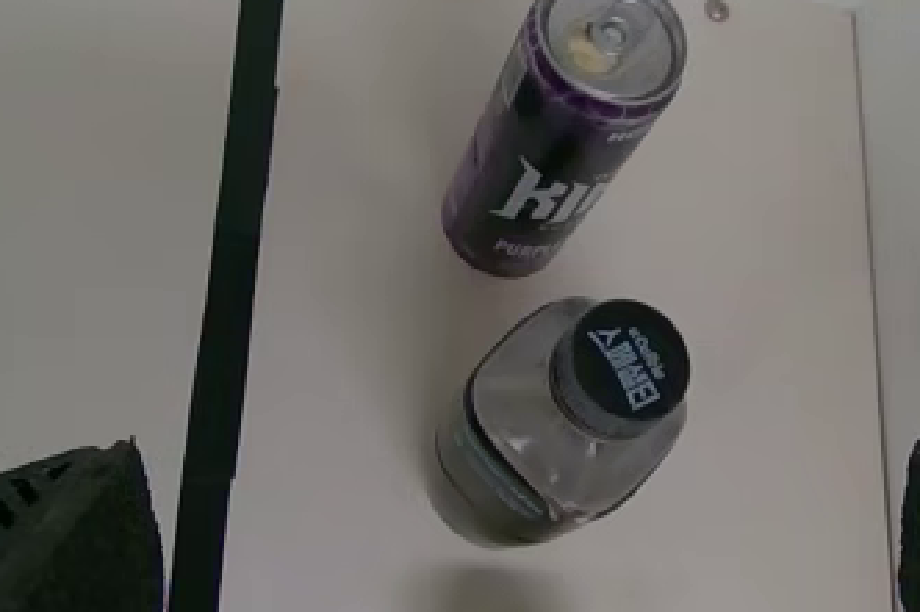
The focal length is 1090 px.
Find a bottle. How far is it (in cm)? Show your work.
Position in the image: (555, 447)
Opposite edges: (493, 349), (636, 492)
Apparent size = √((636 − 493)² + (492 − 349)²) = 202 px
Actual size ≈ 6.5 cm
Distance from the camera = focal length × actual size / apparent size = 1090 × 6.5 / 202 = 35.1 cm
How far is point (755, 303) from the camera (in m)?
0.537
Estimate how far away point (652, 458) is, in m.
0.354
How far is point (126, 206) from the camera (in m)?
0.447
